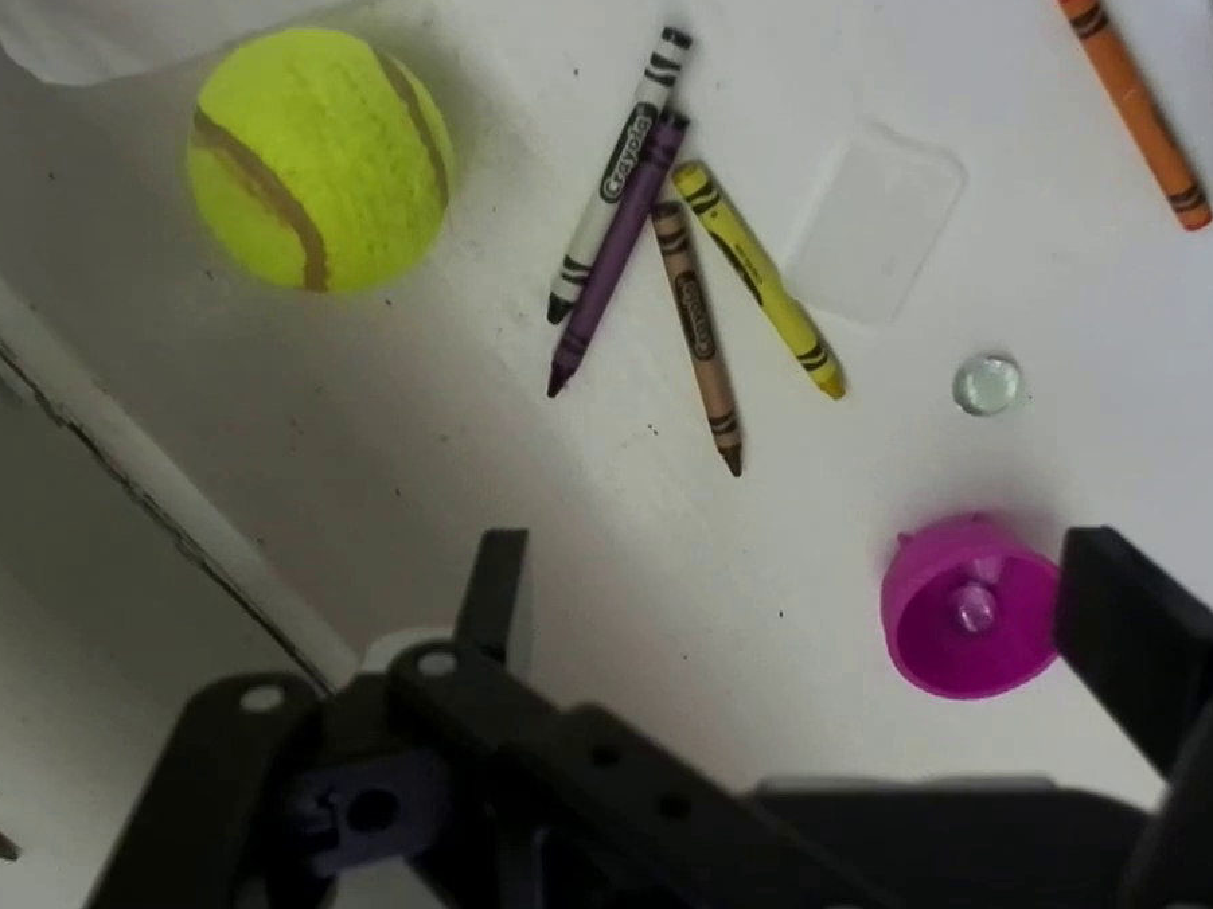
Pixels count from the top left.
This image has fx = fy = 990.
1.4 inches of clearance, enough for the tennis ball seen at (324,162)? No
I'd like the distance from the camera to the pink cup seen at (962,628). 12.6 inches
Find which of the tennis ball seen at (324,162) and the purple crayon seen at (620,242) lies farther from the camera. The purple crayon
